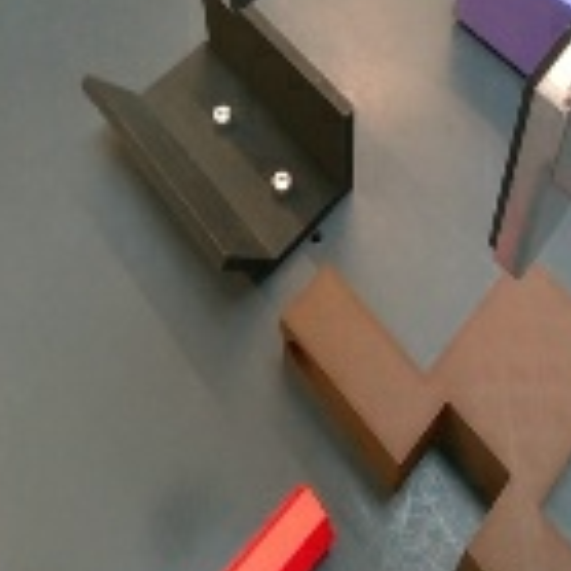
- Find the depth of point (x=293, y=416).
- 30.2 centimetres
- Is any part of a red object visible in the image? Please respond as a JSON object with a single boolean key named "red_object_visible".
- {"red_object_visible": true}
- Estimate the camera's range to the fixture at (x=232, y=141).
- 35.9 centimetres
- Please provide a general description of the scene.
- The photograph shows a grey surface holding a dark, channel-shaped piece with two shiny fasteners and a brown, angular piece with rectangular cut-outs. Part of a red object appears at the bottom edge, and part of a purple object is visible in the upper right corner. A metallic item with a dark edge, possibly part of the gripper, extends into view from the right.
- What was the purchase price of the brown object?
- The purchase price of the brown object cannot be determined from the photograph.
